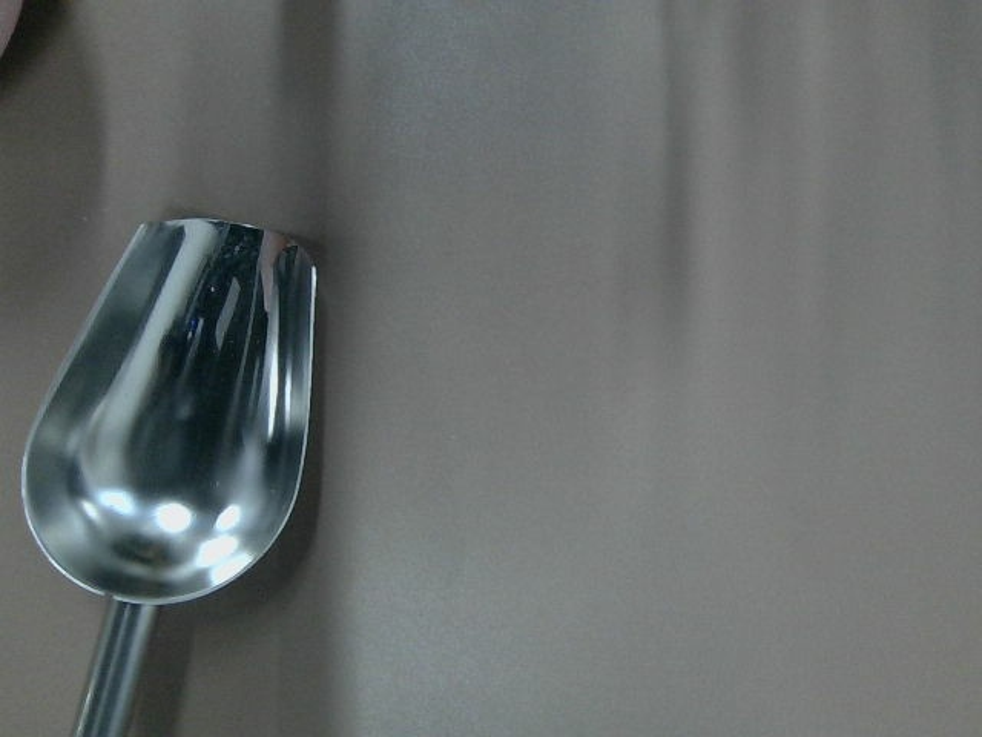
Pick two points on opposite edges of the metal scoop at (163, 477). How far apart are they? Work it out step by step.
Physical size ≈ 9.6 cm
Endpoints: (38, 415), (277, 534)
Size in the image = sqrt((277 - 38)^2 + (534 - 415)^2) = 267 px
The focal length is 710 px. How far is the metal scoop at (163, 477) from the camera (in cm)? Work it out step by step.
Depth = focal length * physical size / size in the image = 710 * 9.6 / 267 = 25.5 cm
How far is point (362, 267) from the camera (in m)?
0.300
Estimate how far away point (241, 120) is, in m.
0.296
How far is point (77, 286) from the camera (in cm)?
29.3
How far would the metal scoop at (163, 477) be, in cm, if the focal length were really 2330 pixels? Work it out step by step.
Depth = focal length * physical size / size in the image = 2330 * 9.6 / 267 = 83.8 cm
